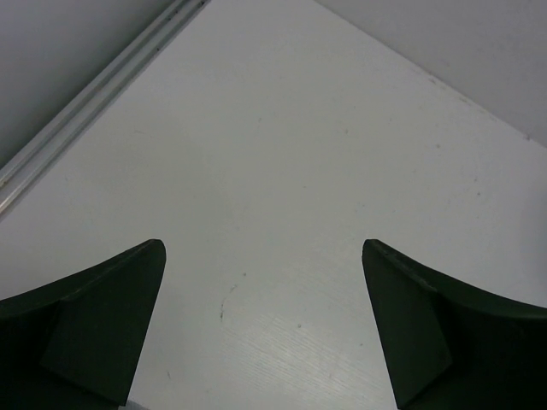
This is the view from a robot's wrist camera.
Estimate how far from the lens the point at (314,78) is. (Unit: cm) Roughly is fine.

55 centimeters

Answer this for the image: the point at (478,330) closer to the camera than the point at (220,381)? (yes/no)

Yes

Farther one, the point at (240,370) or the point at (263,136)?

The point at (263,136)

